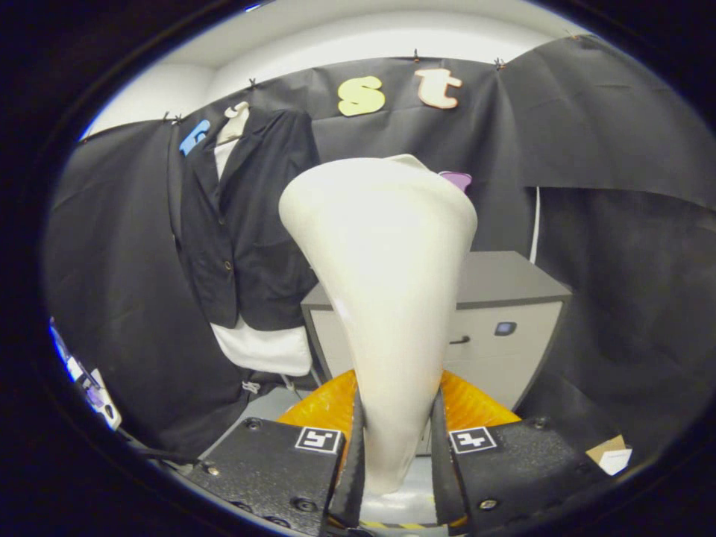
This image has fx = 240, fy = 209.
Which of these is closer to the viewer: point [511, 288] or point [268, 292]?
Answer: point [511, 288]
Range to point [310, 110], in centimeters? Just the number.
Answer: 76.4
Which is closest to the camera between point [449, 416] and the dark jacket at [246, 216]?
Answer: point [449, 416]
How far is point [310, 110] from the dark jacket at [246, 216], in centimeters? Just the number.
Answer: 65.5
